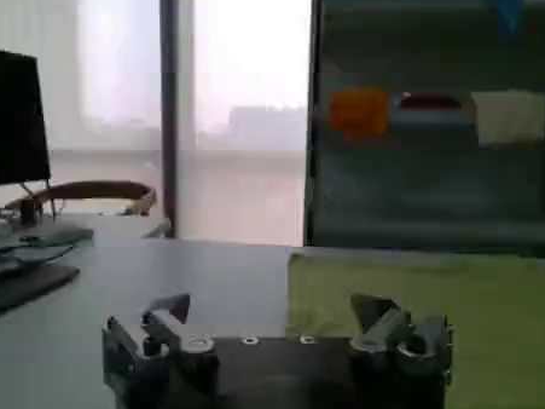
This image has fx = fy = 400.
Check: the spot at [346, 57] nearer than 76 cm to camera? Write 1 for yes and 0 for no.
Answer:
0
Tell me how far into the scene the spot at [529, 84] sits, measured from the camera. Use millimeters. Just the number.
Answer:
1591
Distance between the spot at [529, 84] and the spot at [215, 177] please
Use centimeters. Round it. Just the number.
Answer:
137
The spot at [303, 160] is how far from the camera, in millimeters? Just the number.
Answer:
1888
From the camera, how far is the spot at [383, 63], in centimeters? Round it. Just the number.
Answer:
162
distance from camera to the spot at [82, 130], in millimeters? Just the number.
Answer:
1996
